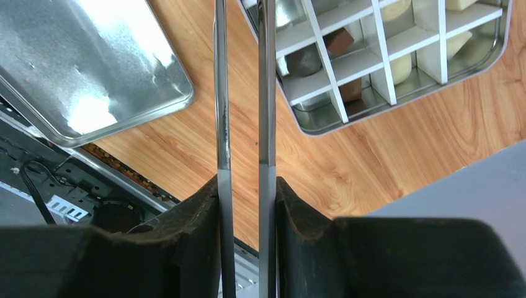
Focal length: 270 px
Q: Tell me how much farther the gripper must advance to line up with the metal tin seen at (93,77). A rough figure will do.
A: 15 cm
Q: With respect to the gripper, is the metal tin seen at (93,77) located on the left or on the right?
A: left
